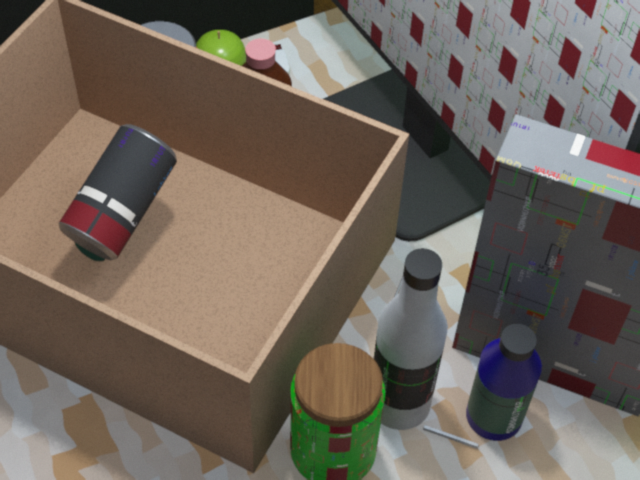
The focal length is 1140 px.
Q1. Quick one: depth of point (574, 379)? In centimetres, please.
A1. Roughly 108.5 cm from the viewpoint.

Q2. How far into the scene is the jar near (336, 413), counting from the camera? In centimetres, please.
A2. Close to 93.5 cm.

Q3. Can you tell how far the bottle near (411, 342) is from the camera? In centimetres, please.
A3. I'd estimate 95.7 cm.

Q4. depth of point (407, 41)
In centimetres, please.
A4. Somewhere near 117.1 cm.

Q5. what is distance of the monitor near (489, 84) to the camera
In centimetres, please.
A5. It's about 106.4 cm away.

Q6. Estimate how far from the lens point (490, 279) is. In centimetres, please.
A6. Around 101.9 cm.

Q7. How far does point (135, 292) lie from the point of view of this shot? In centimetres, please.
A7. The depth is 115.6 cm.

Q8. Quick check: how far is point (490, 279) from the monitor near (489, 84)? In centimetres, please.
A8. Estimated: 18.6 cm.

